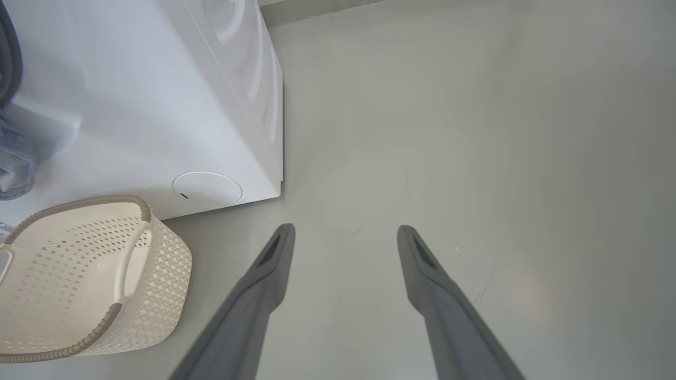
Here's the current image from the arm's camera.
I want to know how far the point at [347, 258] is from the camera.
~384 millimetres
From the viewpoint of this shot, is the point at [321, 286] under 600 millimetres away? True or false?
True
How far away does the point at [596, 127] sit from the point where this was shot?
~425 millimetres
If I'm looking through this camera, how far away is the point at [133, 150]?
~320 millimetres
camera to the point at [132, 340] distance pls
~300 millimetres
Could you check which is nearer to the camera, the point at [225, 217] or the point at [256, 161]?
The point at [256, 161]
